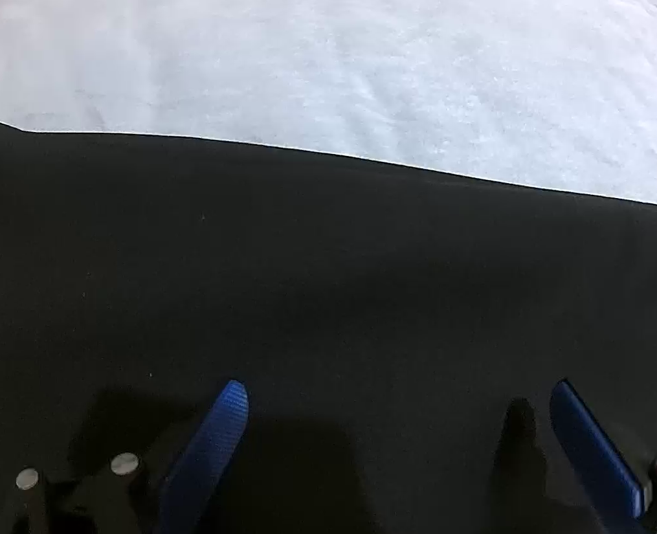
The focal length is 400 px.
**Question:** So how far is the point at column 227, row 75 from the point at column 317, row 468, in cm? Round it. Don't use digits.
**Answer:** eighteen centimetres

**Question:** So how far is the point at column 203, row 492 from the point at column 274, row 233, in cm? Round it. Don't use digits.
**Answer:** nine centimetres

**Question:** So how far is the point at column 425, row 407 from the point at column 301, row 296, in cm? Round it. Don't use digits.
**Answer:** five centimetres

